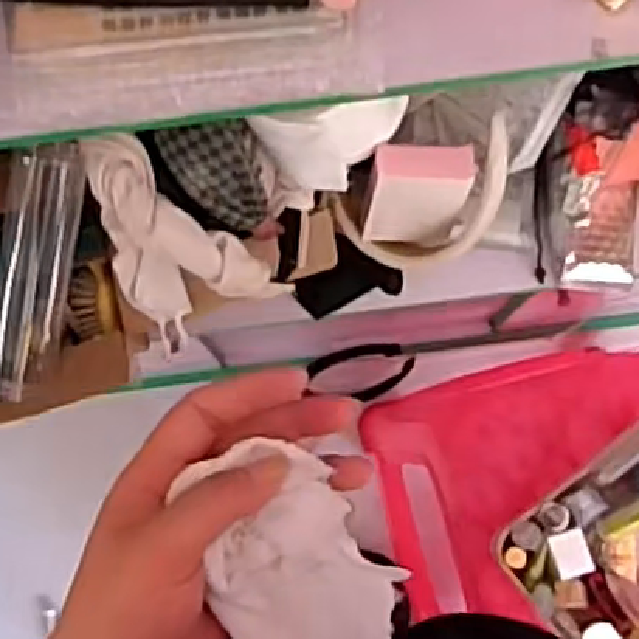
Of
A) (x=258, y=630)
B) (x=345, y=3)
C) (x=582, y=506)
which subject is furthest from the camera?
(x=582, y=506)

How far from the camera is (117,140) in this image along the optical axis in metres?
0.661

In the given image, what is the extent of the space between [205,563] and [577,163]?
505 millimetres

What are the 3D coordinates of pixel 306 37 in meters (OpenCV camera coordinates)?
(-0.007, -0.152, 0.556)

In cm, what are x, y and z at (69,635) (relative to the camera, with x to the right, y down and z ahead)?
(-9.0, 11.4, 35.2)

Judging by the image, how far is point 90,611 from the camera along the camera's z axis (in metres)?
0.351

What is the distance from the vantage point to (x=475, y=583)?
3.254 ft

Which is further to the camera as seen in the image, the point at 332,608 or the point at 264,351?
the point at 264,351

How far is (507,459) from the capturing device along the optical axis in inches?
37.92

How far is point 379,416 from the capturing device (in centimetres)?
141.5

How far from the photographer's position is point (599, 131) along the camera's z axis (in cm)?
73.3

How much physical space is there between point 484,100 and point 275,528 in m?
0.484

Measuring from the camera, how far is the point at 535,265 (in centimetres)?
86.4

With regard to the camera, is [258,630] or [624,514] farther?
[624,514]

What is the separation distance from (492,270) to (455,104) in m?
0.153

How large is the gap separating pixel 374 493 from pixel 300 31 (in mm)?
889

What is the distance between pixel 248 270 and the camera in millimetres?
677

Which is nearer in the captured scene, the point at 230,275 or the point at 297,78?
the point at 297,78

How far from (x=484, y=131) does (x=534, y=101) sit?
0.041 metres

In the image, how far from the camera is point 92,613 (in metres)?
0.350

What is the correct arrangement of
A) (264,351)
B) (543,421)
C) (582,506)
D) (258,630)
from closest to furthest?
(258,630) → (582,506) → (543,421) → (264,351)

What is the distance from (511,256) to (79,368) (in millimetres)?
373

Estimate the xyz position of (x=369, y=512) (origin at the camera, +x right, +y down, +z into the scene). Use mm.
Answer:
(69, 265, 1357)
